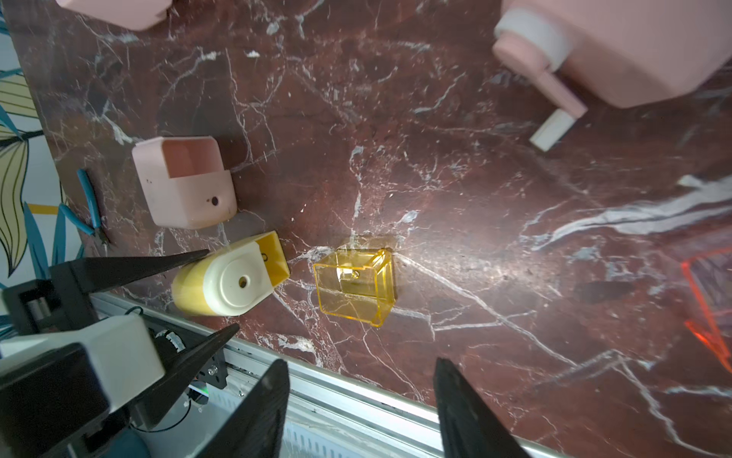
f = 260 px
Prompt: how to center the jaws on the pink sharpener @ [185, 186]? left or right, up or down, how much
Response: The alignment correction needed for the pink sharpener @ [185, 186] in the gripper's frame is 15.4 centimetres left and 1.6 centimetres up.

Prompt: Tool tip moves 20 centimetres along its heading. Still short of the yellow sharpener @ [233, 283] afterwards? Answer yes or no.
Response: No.

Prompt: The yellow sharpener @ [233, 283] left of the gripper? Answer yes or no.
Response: Yes.

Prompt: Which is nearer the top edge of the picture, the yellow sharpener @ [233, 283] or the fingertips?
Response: The yellow sharpener @ [233, 283] is closer to the top edge than the fingertips.

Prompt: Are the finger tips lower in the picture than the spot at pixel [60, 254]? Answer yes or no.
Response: Yes.

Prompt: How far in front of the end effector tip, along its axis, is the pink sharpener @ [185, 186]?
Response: Counting only the direction the gripper points, the pink sharpener @ [185, 186] is ahead of the jaw tips by 15.0 centimetres.

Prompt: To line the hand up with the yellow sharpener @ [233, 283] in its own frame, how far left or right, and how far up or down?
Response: The in-plane displacement from the gripper axis to the yellow sharpener @ [233, 283] amounts to 9.9 centimetres left and 3.9 centimetres down.

